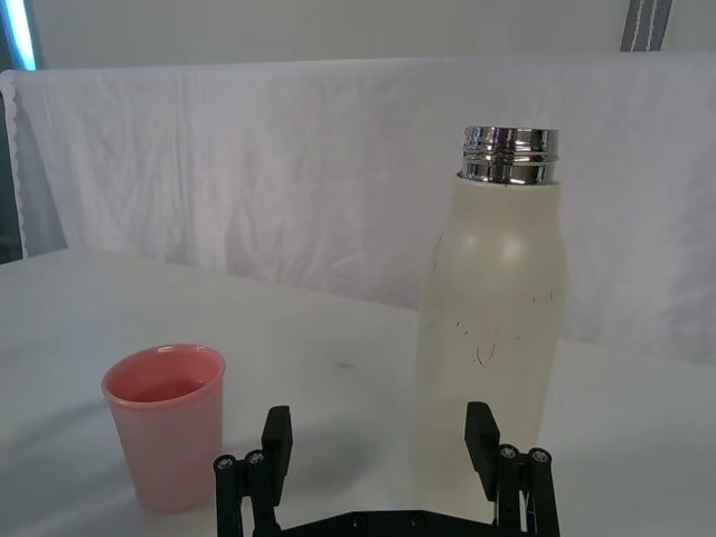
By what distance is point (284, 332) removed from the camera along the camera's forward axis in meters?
0.499

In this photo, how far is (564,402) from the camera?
382 mm

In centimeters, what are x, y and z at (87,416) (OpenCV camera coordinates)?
(-22.1, 11.4, 35.1)

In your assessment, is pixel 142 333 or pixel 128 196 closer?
pixel 142 333

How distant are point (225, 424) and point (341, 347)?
156 millimetres

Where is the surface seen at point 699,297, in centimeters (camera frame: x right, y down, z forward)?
(37.2, 2.4, 48.2)

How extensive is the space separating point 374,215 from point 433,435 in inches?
16.68

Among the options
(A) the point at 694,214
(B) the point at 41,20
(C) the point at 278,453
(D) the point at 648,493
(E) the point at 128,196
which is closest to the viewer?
(C) the point at 278,453

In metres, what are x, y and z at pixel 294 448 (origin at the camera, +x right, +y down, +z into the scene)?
(-0.050, 0.127, 0.323)

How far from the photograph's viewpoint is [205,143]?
0.698 meters

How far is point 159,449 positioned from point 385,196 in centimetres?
43.3

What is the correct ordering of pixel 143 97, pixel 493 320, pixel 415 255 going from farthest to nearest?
pixel 143 97 > pixel 415 255 > pixel 493 320

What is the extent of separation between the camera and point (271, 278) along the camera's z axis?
721 mm

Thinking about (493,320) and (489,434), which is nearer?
(489,434)

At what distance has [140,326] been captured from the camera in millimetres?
508

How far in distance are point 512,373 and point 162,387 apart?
22.0 cm

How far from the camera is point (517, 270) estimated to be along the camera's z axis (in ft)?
0.596

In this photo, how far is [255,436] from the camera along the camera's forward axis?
33.3 cm

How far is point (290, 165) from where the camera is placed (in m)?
0.646

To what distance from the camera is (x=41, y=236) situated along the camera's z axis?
899 millimetres

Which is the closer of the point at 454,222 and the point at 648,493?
the point at 454,222

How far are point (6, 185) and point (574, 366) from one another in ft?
3.954

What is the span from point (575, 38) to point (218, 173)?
0.585m
